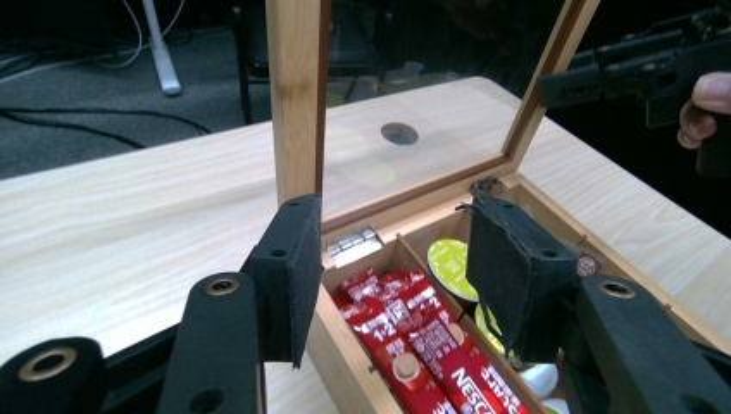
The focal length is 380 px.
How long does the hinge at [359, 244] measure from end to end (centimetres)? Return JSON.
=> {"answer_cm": 3.7}
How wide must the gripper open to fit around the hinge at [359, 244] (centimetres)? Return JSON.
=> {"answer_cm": 1.9}
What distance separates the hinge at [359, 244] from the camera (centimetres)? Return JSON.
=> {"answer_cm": 26.3}
